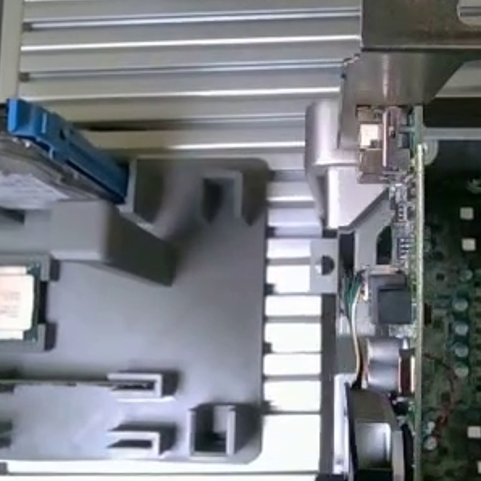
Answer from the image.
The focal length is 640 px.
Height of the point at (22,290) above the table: 0.022 m
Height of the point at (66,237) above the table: 0.147 m
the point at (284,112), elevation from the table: 0.000 m
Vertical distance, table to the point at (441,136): 0.171 m
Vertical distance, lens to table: 0.437 m
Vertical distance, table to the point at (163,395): 0.029 m
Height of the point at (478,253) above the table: 0.027 m
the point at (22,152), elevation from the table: 0.141 m
